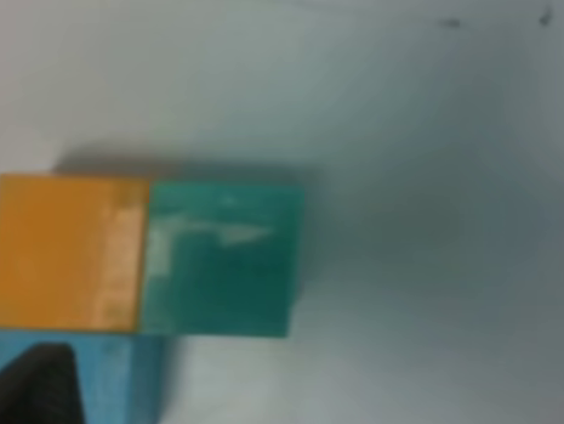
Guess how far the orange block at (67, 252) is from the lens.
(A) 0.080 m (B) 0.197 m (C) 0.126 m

B

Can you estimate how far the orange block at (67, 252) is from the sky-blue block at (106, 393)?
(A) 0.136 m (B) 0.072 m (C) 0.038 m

C

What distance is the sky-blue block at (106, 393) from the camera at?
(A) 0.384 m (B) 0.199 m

B

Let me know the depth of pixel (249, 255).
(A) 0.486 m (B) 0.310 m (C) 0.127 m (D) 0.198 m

D

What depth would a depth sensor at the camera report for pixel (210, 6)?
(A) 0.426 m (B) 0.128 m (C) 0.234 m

C

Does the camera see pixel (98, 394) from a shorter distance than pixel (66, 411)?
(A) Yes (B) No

B

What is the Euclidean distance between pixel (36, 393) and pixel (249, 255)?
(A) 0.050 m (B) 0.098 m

B

